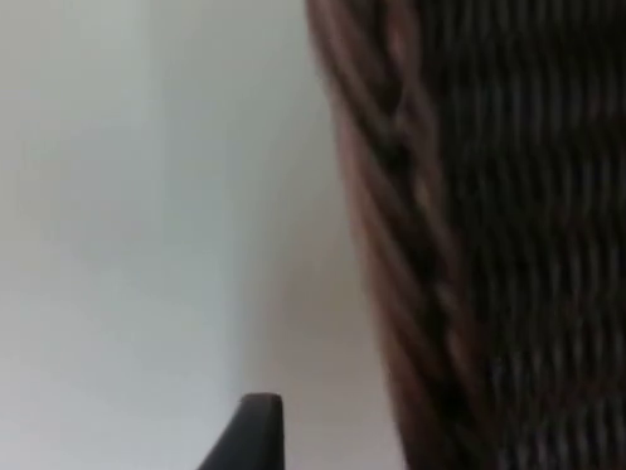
> How far apart, point to point, are the surface at <164, 295> and the surface at <176, 378>? A rough figure will do. Use a full sentence.
The actual distance between the surface at <164, 295> and the surface at <176, 378> is close to 19 mm.
> How far apart, point to point, are the surface at <614, 217> and the surface at <183, 229>? A rough figure will do. Use a full sentence.
The actual distance between the surface at <614, 217> and the surface at <183, 229> is close to 114 mm.
> How far apart, point to point, are the surface at <611, 352> and the surface at <576, 159>? A rough figure will do. Use a full sentence.
The actual distance between the surface at <611, 352> and the surface at <576, 159> is close to 52 mm.
> Could you estimate how far the surface at <164, 295> is from the camera? A rough figure will do. Use a full sentence.
Looking through the camera, the surface at <164, 295> is about 177 mm away.
> How much farther off is the surface at <611, 352> than the surface at <173, 241>? A rough figure will do. Use a full sentence.
With the surface at <173, 241> set to zero depth, the surface at <611, 352> sits at 29 mm.
> please estimate depth for the surface at <576, 159>
A rough figure will do. Use a full sentence.
The surface at <576, 159> lies at roughly 204 mm from the camera.
> Is it the surface at <614, 217> or the surface at <176, 378> that's closer to the camera? Use a full sentence.
Of the surface at <614, 217> and the surface at <176, 378>, the camera is closer to the surface at <176, 378>.
